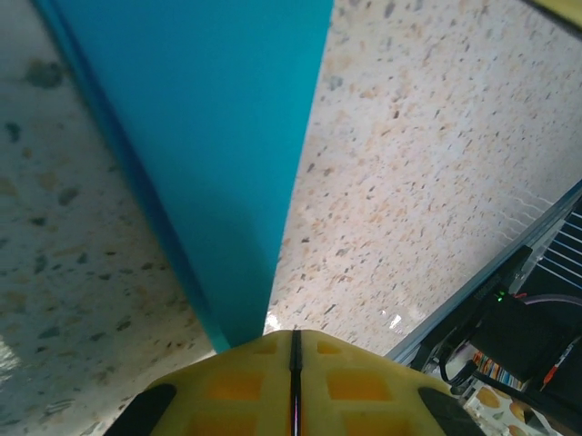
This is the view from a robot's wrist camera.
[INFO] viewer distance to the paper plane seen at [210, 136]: 5.8 cm
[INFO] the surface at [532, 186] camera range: 25.7 cm
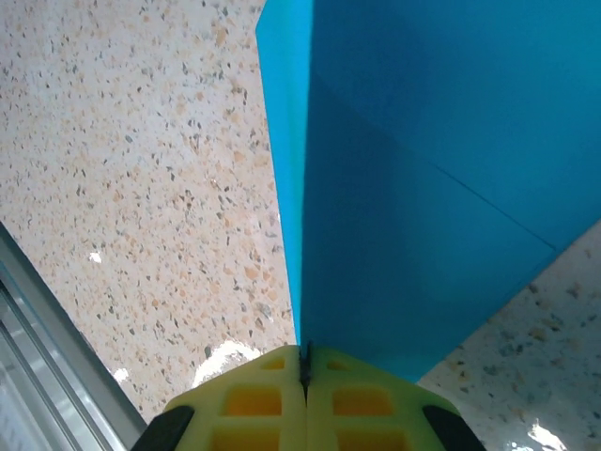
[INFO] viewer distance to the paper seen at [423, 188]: 8.5 cm
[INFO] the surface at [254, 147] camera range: 11.4 cm
